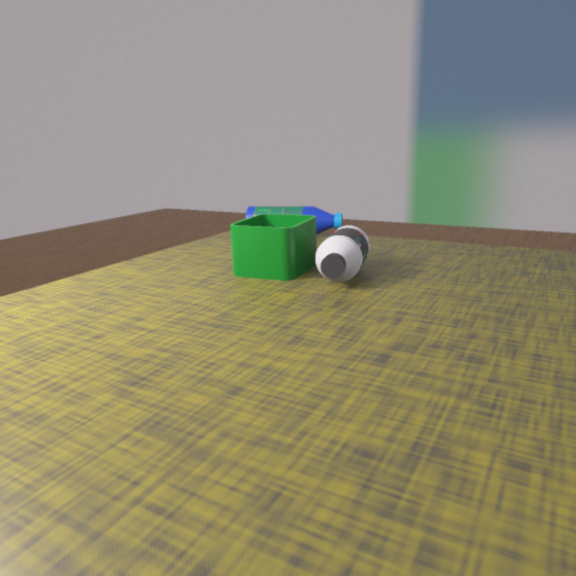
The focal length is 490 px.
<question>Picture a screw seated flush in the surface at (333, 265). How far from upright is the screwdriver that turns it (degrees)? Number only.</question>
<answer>90</answer>
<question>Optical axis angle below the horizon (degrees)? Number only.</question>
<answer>17</answer>
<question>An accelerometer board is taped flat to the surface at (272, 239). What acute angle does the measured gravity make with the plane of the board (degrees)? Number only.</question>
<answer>0</answer>
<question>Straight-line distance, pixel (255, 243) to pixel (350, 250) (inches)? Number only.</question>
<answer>5.0</answer>
